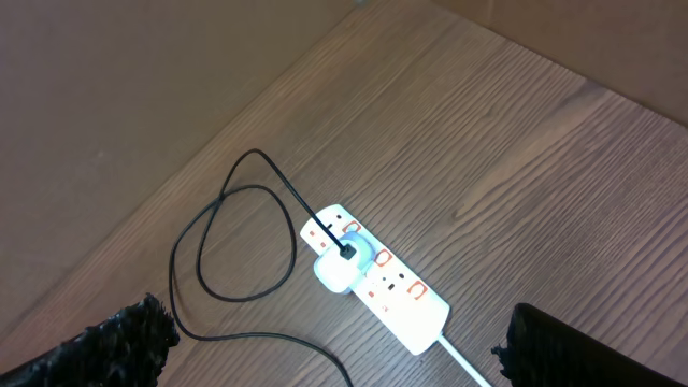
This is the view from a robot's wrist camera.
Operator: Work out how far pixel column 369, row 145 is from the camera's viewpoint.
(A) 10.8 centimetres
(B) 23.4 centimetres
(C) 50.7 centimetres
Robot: C
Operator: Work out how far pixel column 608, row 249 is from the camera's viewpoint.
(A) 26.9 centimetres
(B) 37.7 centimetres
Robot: B
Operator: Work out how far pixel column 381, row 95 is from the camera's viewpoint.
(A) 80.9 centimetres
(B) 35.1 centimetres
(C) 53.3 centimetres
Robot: C
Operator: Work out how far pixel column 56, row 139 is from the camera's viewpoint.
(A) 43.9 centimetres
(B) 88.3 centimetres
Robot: A
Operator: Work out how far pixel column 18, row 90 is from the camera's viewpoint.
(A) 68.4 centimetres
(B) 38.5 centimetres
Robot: B
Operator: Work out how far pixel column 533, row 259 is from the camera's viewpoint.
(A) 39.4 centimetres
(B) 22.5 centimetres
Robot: A
